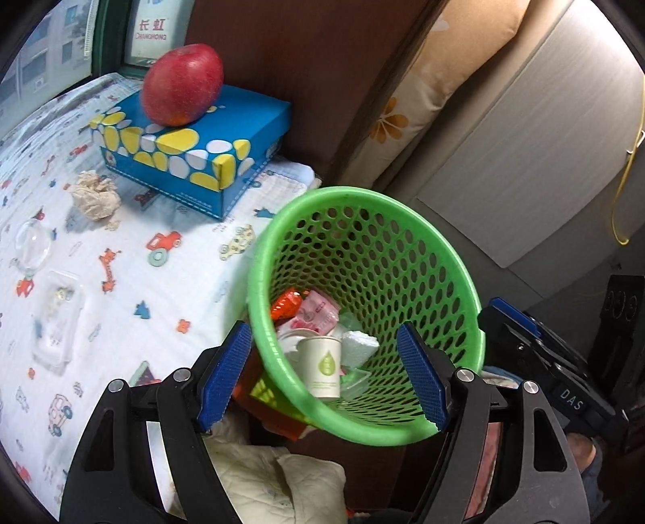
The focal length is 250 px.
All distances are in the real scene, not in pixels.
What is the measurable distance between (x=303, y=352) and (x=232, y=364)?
243 mm

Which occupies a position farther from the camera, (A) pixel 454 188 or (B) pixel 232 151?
(A) pixel 454 188

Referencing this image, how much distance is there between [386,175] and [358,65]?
0.631 meters

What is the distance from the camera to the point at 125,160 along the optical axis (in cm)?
20.4

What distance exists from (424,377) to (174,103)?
26.3 cm

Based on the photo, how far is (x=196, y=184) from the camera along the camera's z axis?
21.2cm

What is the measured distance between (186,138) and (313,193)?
141 millimetres

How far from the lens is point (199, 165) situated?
18.4 centimetres

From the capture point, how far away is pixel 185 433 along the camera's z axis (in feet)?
0.153

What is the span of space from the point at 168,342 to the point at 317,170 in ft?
0.964

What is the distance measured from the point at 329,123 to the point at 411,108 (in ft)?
1.087

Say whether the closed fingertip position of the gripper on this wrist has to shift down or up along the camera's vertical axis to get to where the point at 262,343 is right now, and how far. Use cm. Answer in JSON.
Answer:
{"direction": "down", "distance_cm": 2.1}

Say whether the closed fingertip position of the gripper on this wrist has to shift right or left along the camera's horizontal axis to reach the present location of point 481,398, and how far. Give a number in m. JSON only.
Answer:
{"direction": "right", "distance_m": 0.051}

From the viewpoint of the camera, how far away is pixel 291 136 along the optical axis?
31.4 cm

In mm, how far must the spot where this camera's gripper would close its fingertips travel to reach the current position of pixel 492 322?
113

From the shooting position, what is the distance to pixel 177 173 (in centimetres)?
19.4

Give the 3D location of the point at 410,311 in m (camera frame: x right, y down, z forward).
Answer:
(0.131, 0.078, 0.360)

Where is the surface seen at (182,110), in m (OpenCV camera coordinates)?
(-0.130, -0.137, 0.170)

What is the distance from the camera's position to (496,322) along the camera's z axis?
13.4 cm

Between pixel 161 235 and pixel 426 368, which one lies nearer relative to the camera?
pixel 426 368

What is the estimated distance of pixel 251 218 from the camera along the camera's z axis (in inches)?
10.54

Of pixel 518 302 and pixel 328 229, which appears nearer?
pixel 328 229

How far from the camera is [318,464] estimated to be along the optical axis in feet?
1.149

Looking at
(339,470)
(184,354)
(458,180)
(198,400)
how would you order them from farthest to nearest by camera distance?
(458,180), (339,470), (184,354), (198,400)

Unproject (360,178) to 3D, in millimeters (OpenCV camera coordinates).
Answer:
(106, -239, 695)

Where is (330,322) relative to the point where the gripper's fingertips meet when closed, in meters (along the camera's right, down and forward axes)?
(0.011, 0.068, 0.276)

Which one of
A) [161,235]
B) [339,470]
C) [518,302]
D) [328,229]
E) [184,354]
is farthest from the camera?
[518,302]
